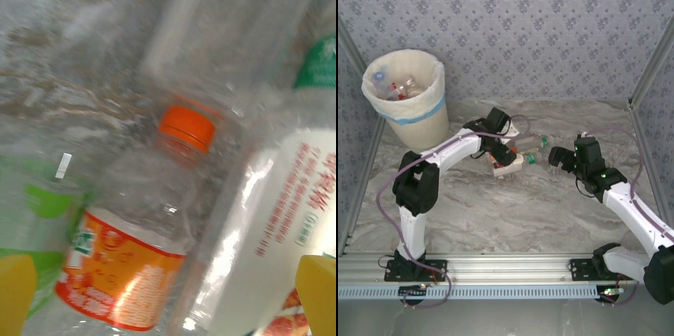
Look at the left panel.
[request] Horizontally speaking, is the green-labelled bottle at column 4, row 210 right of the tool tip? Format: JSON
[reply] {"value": false}
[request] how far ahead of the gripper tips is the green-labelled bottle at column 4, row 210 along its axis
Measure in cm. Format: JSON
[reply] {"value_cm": 3.9}
